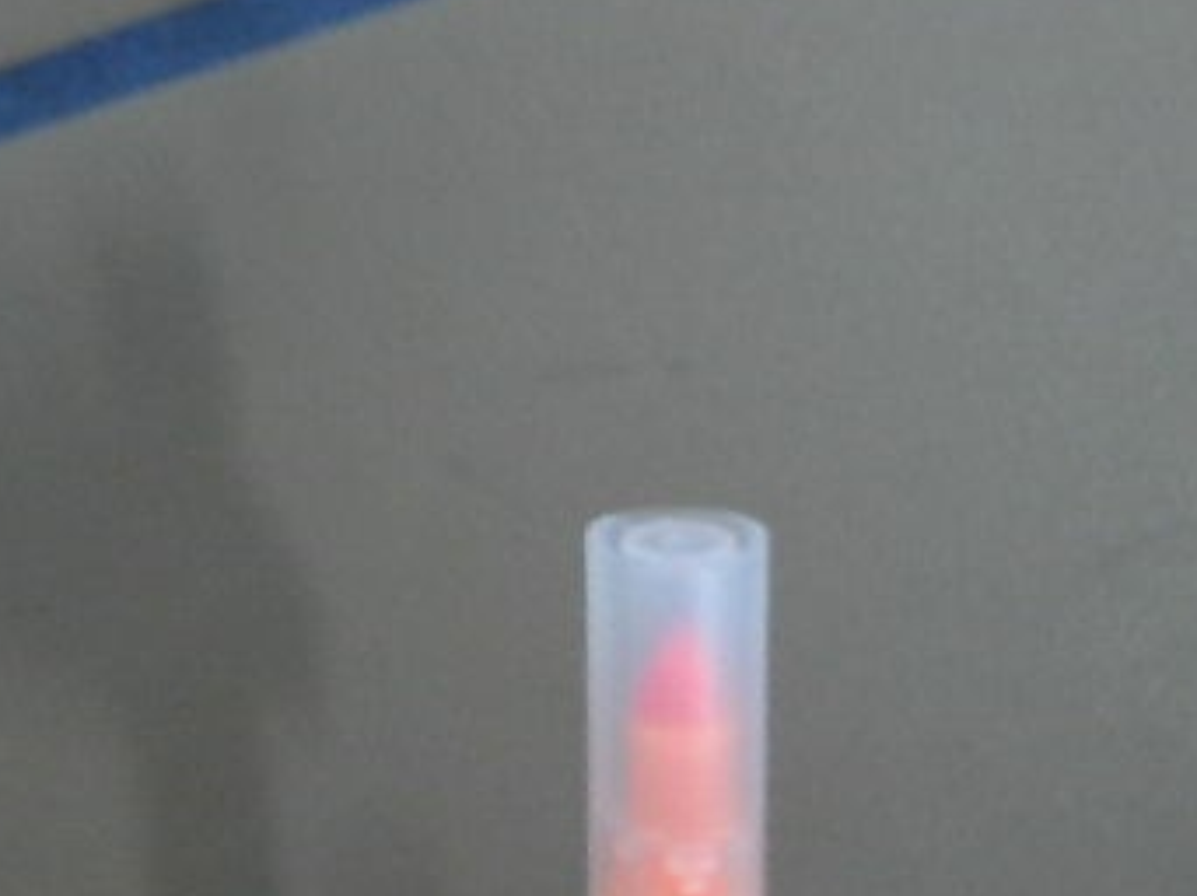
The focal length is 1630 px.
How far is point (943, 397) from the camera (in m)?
0.251
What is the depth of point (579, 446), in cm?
24.6
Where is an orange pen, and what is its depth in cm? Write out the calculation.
Position in the image: (673, 579)
Opposite edges: (589, 777), (761, 777)
Size in pixels = 761 - 589 = 172 px
True size ≈ 1.5 cm
Depth = focal length * true size / size in pixels = 1630 * 1.5 / 172 = 14.2 cm
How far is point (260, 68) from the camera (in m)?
0.245
